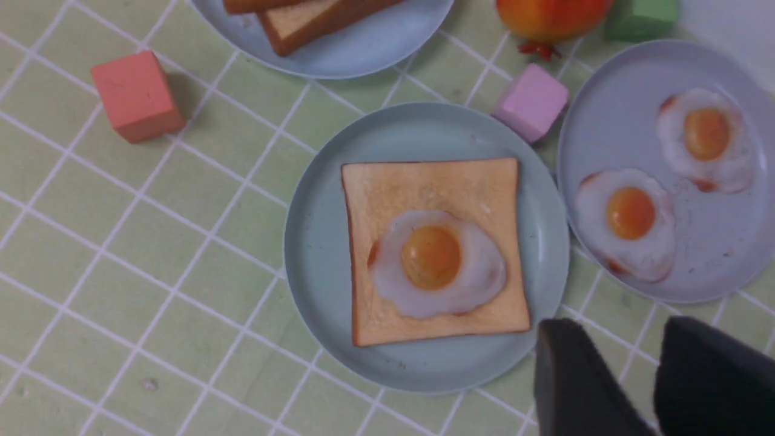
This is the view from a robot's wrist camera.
Prompt: Please work out how wide the sandwich at (432, 209) is. Answer in centimeters. Reply in plain English.
Response: Just about 10.7 cm.

Prompt: Find the depth of the sandwich at (432, 209). Answer in centimeters. Reply in plain English.
Response: I'd say 34.3 cm.

